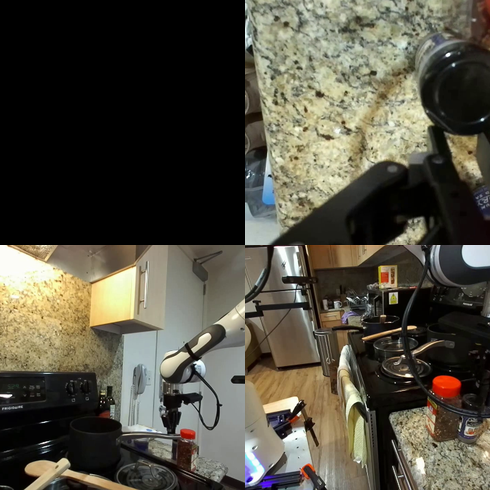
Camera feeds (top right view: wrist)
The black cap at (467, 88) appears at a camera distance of 144mm.
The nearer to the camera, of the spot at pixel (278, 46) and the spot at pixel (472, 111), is the spot at pixel (472, 111).
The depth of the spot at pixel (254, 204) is 675mm.
